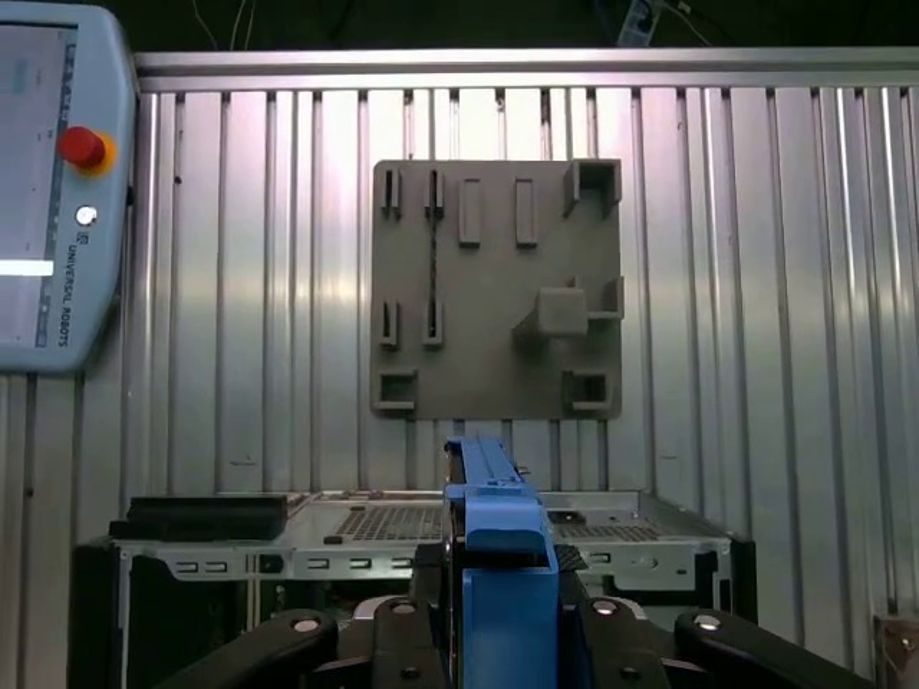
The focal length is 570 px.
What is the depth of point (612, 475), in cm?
47.1
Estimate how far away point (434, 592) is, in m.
0.129
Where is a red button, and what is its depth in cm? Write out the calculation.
Pixel: (81, 147)
Edges: (72, 164), (92, 131)
Size in pixels = √((92 - 72)² + (164 - 131)²) = 39 px
Physical size ≈ 2.9 cm
Depth = focal length × physical size / size in pixels = 570 × 2.9 / 39 = 42.4 cm
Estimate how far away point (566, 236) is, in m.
0.476
